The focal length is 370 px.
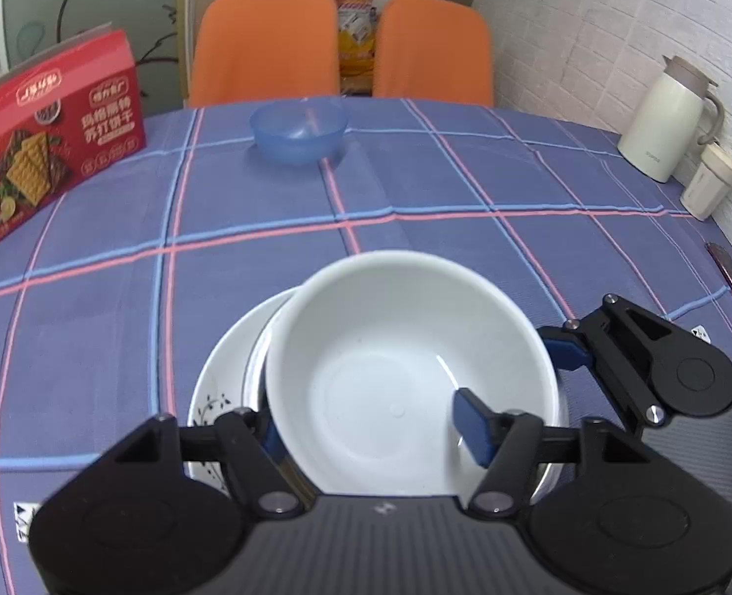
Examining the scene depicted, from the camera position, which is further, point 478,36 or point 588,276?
point 478,36

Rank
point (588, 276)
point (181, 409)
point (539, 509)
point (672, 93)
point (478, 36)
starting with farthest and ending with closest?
point (478, 36), point (672, 93), point (588, 276), point (181, 409), point (539, 509)

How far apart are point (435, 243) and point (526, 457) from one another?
0.815ft

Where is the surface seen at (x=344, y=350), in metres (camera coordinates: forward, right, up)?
(0.157, -0.009, -0.023)

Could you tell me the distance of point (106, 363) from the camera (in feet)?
0.65

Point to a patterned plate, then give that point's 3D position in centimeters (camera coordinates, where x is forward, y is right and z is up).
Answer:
(214, 397), at (14.3, -6.5, -4.2)

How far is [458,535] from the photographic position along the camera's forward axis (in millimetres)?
50

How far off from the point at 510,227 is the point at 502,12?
114.4 centimetres

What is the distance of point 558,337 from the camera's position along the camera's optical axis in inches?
5.72

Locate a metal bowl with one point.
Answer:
(259, 367)

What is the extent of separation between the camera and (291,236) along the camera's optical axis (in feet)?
0.95

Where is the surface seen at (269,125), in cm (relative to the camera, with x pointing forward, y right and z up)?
(37.3, -11.1, 19.3)

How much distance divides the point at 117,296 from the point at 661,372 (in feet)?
1.08

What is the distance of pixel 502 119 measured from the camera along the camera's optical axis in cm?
52.3

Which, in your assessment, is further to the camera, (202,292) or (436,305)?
(202,292)

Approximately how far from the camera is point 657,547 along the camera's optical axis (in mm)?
35

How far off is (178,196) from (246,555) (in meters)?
0.33

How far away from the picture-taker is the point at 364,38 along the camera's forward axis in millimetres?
1037

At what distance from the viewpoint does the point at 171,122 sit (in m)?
0.40
